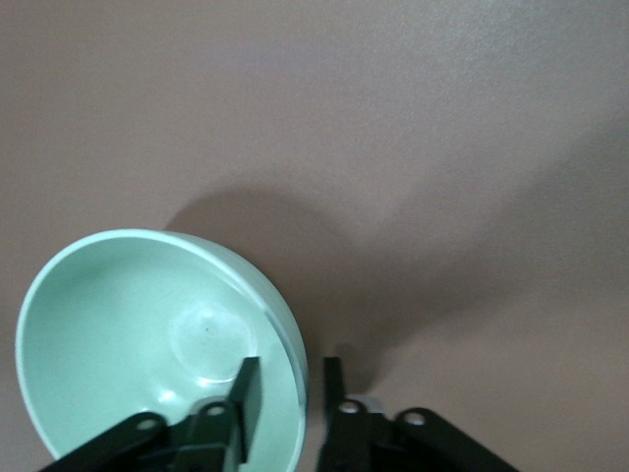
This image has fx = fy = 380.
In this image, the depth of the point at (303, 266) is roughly 192 millimeters.
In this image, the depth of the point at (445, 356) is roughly 183 millimeters.
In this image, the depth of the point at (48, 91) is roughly 211 millimeters.
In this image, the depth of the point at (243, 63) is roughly 181 millimeters.
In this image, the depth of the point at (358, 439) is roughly 98 millimeters.
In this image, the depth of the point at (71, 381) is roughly 176 millimeters.
